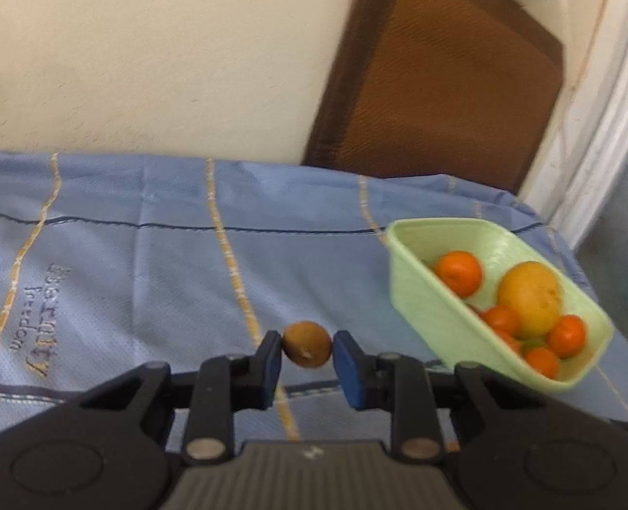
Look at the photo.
From the camera, how far is pixel (136, 388)?
83mm
From the camera, how far is pixel (303, 334)?
147mm
From the camera, how far is pixel (551, 364)?
190mm
From the camera, how far is pixel (322, 333)?
149mm
From the camera, how far is pixel (205, 29)?
279mm
From the camera, how far is pixel (317, 265)?
291mm
Depth estimate for pixel (473, 207), please.
424mm
What's the spatial distance between pixel (322, 333) and pixel (317, 265)?
144mm
